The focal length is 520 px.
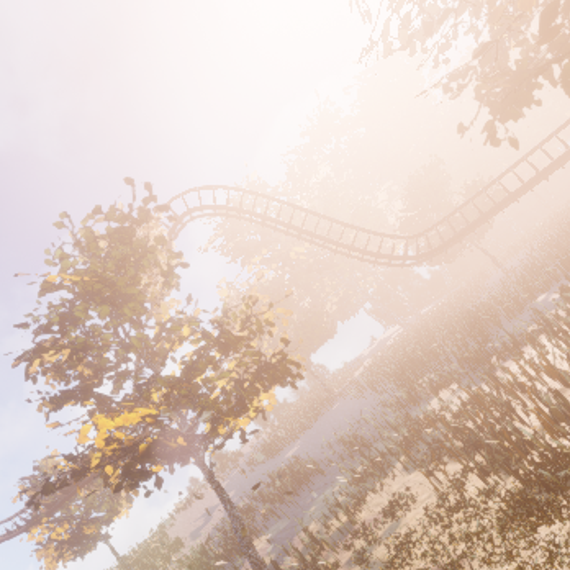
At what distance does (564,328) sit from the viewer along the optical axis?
2256 cm

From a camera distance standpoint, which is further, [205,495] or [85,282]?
[205,495]

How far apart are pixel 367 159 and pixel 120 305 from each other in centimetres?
6222

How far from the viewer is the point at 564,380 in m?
16.9

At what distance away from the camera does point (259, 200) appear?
219ft

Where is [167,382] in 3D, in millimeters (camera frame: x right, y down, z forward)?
(-3814, 3150, 16273)

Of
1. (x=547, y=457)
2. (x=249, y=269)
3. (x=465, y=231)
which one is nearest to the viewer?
(x=547, y=457)

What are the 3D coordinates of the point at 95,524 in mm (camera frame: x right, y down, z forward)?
(-14215, 18022, 35755)

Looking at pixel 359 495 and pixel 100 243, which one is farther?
pixel 359 495

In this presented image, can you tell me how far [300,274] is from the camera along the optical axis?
190 ft

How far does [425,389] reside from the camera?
28.8 metres

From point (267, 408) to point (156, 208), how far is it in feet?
33.1

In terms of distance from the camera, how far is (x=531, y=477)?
13221mm

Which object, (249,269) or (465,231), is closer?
(465,231)

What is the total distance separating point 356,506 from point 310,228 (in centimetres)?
3866

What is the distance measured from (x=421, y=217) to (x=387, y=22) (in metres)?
33.2

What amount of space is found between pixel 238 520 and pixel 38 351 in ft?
33.5

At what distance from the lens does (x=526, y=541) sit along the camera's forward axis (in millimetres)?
11132

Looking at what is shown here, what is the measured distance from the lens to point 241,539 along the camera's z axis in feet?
64.4

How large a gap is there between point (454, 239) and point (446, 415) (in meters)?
16.1

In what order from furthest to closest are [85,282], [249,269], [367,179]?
[367,179]
[249,269]
[85,282]

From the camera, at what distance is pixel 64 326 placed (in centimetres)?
1880

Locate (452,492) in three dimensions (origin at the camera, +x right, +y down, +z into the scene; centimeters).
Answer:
(506, 643, 1636)
